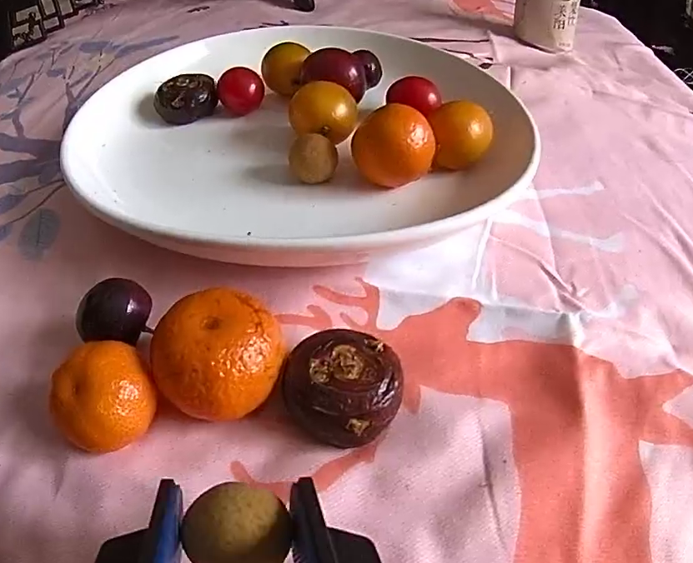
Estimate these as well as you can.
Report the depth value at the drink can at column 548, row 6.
About 416 mm.

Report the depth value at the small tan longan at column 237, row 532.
About 97 mm.

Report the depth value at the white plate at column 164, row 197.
About 243 mm.

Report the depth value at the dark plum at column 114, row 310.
About 169 mm.

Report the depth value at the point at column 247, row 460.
About 157 mm.

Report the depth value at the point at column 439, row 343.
About 192 mm.

